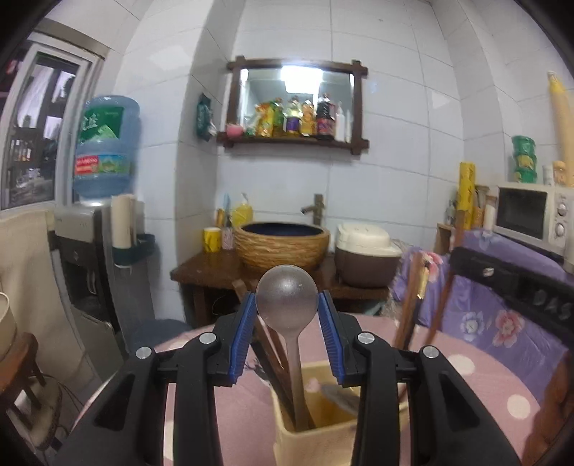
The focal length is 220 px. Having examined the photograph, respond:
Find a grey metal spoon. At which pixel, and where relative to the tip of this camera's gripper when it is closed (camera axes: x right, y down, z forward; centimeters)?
[287,299], offset (0.0, -0.2, -1.3)

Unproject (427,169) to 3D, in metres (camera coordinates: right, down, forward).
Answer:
(0.792, -0.406, 1.013)

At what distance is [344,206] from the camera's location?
1.095 meters

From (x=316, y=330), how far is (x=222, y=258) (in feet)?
1.867

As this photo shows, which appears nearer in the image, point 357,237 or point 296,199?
point 357,237

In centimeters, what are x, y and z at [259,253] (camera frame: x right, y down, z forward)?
(-9.4, 4.4, 73.5)

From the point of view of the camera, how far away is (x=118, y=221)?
53.5 cm

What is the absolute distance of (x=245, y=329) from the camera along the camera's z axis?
3.55 inches

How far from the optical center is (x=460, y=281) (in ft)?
2.209

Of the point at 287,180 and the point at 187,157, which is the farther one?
the point at 287,180

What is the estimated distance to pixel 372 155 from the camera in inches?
40.40

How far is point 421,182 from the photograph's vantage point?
103.5cm

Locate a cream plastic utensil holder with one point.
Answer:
(315,441)

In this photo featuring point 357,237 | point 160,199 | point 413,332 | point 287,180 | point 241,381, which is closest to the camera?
point 413,332

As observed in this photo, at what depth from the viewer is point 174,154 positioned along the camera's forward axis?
27.32 inches

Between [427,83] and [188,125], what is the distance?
1366mm

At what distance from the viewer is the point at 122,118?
0.523 meters

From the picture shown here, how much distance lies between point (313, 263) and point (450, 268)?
67.7cm

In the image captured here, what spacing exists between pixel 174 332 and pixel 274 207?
2.500 feet
